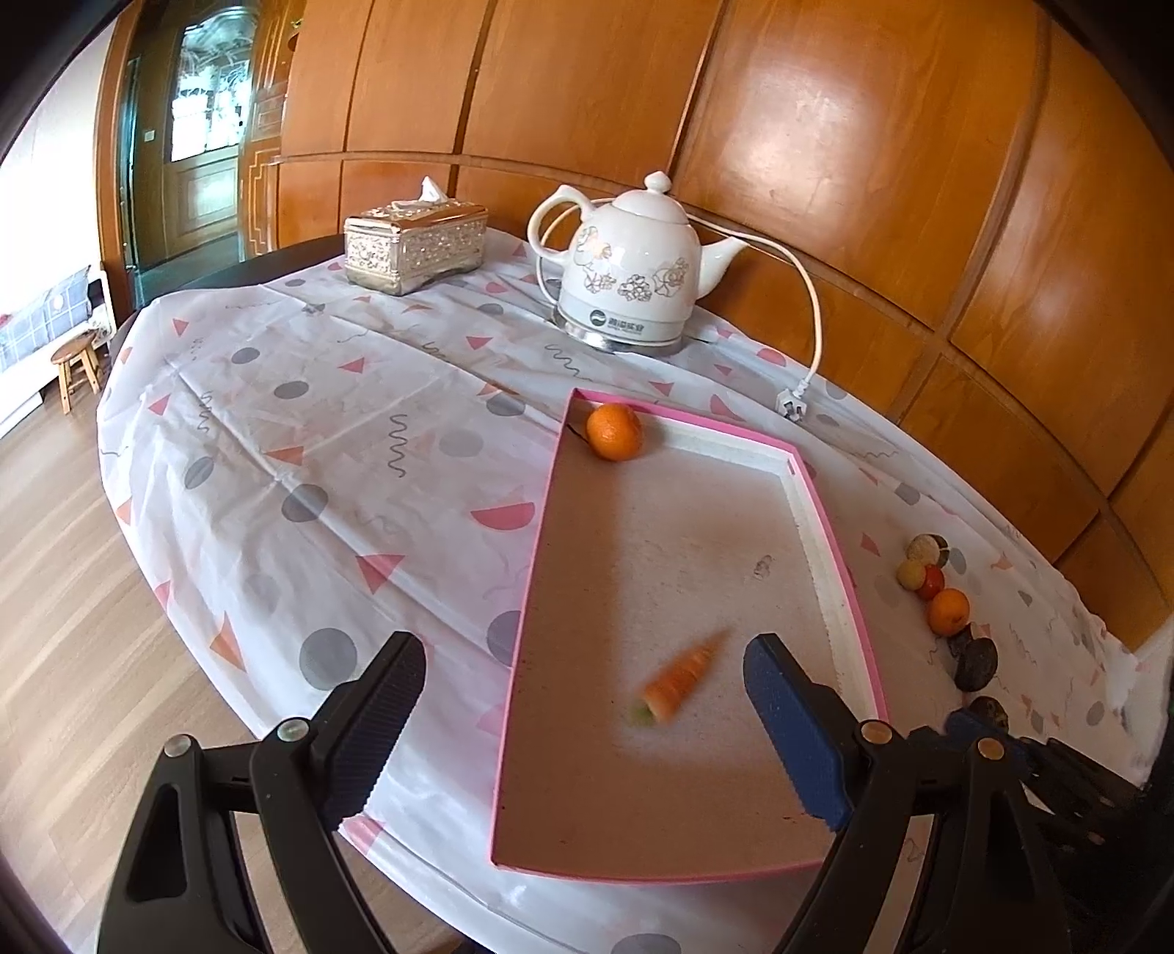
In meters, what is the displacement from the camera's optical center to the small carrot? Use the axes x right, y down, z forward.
(0.046, 0.083, 0.205)

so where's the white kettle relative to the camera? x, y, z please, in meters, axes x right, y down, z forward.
(0.046, -0.225, 0.394)

